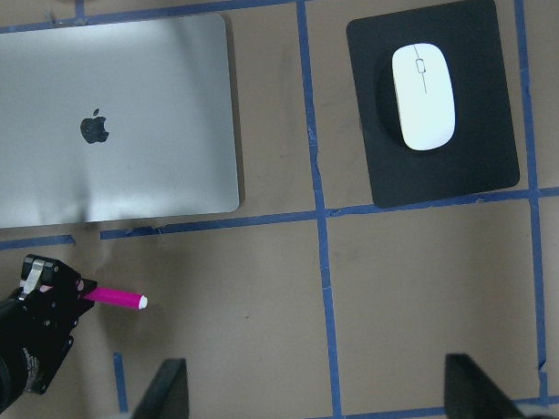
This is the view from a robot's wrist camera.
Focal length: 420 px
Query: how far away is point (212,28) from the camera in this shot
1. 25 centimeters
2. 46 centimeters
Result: 2
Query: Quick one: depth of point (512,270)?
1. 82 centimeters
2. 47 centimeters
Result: 2
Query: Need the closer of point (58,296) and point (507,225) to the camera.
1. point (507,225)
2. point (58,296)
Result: 2
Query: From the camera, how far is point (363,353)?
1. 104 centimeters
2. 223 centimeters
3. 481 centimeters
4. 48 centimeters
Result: 4
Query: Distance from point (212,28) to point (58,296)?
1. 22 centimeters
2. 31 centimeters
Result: 2
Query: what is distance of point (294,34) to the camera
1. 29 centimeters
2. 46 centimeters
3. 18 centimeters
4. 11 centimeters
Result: 2
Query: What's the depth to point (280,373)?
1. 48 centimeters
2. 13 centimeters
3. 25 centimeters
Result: 1
